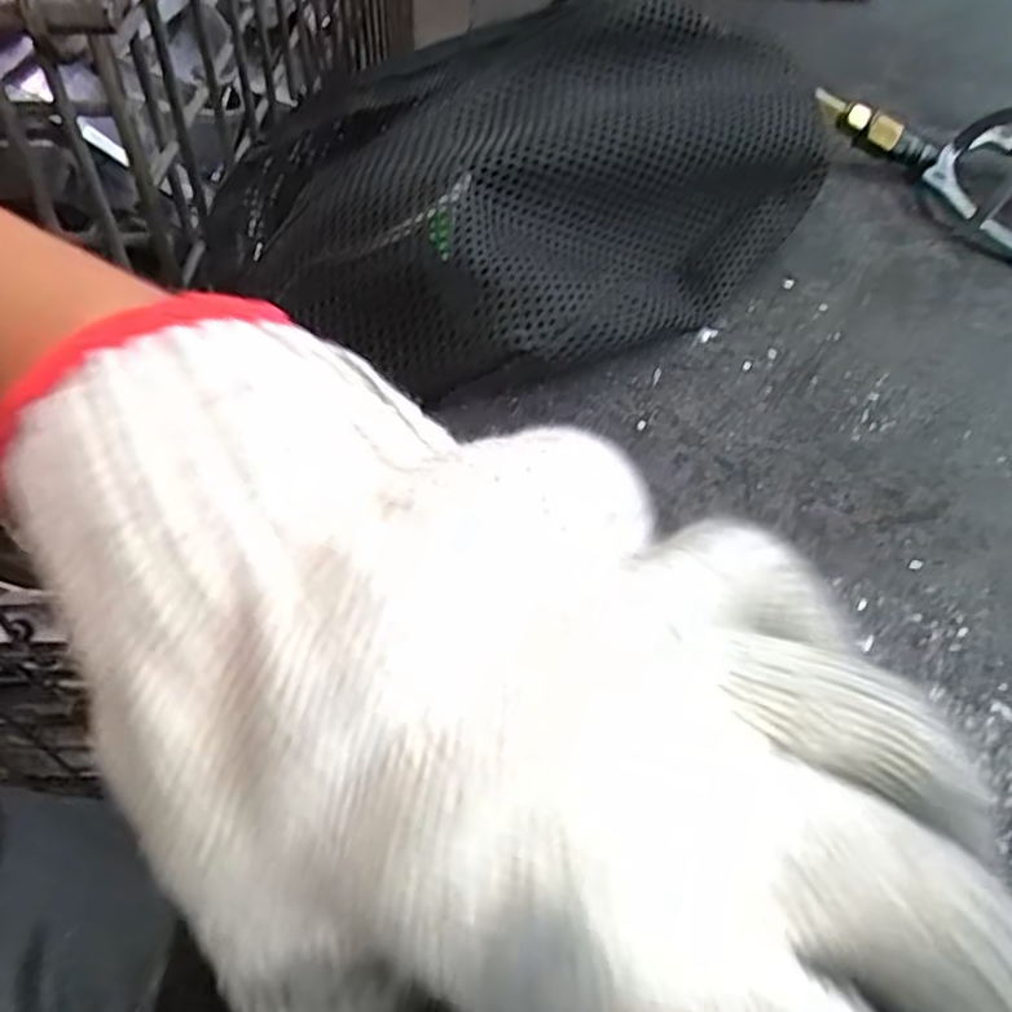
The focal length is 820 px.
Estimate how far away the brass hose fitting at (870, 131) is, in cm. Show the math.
Edge pixels: (815, 97), (937, 158)
True size ≈ 6.4 cm
Apparent size = √((937 - 815)² + (158 - 97)²) = 136 px
Distance = focal length × true size / apparent size = 820 × 6.4 / 136 = 38.6 cm
